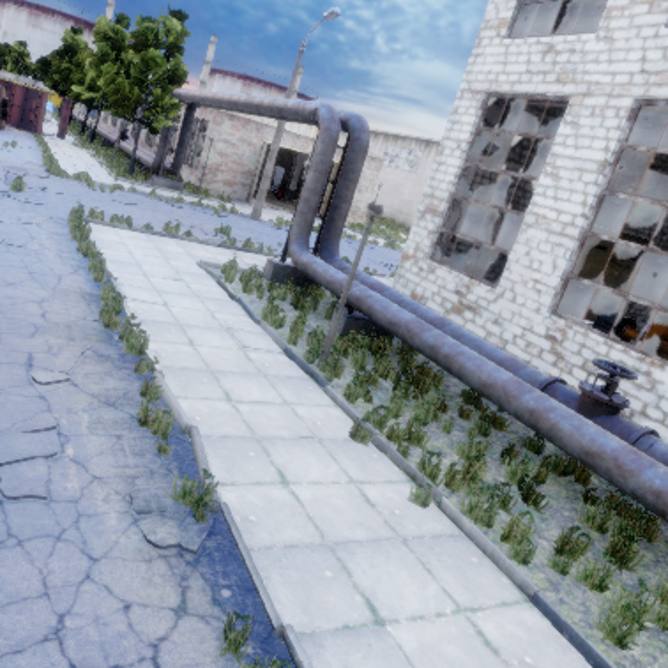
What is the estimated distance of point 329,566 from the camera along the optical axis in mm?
6012

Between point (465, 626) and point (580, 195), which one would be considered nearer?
point (465, 626)

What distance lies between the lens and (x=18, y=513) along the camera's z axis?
5.05m

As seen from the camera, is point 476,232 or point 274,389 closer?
point 274,389

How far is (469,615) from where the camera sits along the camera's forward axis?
6.13 m

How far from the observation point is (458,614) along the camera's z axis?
6.09 metres

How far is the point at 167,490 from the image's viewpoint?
603 centimetres

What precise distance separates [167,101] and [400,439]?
82.6ft

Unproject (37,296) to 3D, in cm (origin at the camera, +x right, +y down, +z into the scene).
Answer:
(-555, -71, 988)

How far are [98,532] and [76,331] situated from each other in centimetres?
477

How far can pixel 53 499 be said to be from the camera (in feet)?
17.6

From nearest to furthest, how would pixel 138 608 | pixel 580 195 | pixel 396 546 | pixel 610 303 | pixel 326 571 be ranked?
pixel 138 608 < pixel 326 571 < pixel 396 546 < pixel 580 195 < pixel 610 303

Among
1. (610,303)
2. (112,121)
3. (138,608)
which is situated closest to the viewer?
(138,608)

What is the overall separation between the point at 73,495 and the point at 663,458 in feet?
25.9

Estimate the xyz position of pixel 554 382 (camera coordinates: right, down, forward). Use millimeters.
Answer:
(3665, 753, 10520)

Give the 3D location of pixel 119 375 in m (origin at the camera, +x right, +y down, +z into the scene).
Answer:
(-3.22, 0.60, 8.14)

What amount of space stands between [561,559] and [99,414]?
5.79 metres

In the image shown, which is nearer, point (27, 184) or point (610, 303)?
point (27, 184)

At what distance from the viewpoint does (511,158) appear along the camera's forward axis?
62.9ft

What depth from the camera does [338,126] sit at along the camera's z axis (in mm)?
15204

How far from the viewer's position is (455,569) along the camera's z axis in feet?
22.1

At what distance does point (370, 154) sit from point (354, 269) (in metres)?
29.6

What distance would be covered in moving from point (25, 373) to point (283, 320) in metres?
6.25
